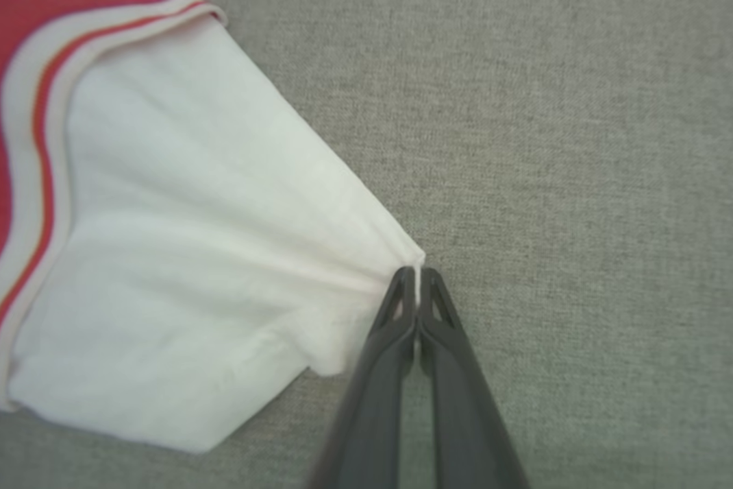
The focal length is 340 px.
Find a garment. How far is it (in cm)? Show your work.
Pixel: (202, 252)
Endpoints: (146, 441), (237, 47)
Size in pixels = √((237 − 146)² + (441 − 47)²) = 404 px
Physical size ≈ 12.8 cm
Depth = focal length × physical size / size in pixels = 340 × 12.8 / 404 = 10.8 cm
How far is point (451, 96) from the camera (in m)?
0.11
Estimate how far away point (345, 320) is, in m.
0.10
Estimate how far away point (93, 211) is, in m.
0.10
